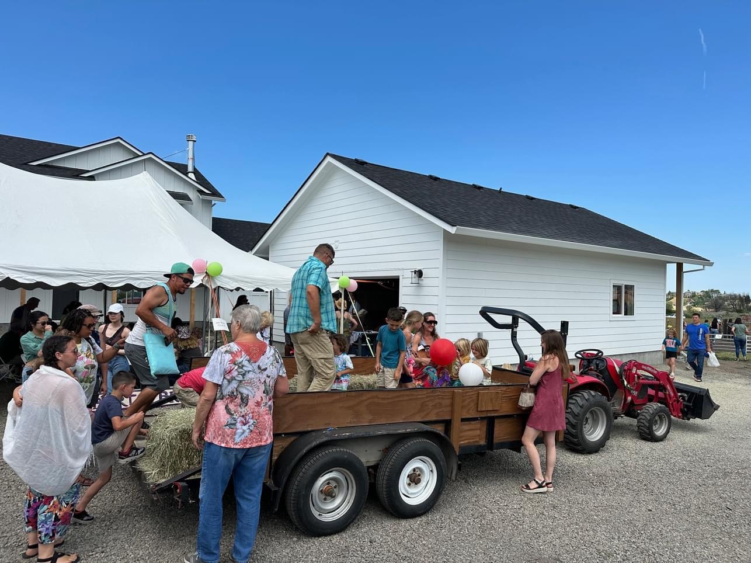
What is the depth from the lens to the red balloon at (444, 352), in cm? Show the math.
Edge pixels: (443, 338), (443, 366)
True span across the line of sight ≈ 29.7 cm
Span in pixels = 366 - 338 = 28 px
Focal length ≈ 510 px
Depth = focal length · true span / span in pixels = 510 · 29.7 / 28 = 541.0 cm
